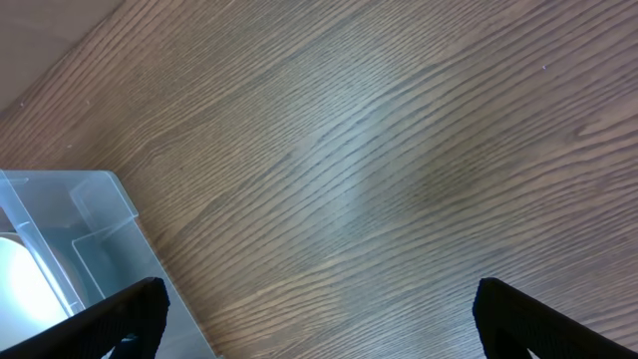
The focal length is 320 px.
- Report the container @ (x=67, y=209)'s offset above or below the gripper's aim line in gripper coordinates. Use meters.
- 0.101 meters down
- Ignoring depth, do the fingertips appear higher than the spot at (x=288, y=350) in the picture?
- Yes
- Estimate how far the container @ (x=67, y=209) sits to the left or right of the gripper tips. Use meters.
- 0.267 meters left
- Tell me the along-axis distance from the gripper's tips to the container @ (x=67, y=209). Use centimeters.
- Approx. 22.3 centimeters
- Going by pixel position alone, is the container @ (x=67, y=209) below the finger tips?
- No
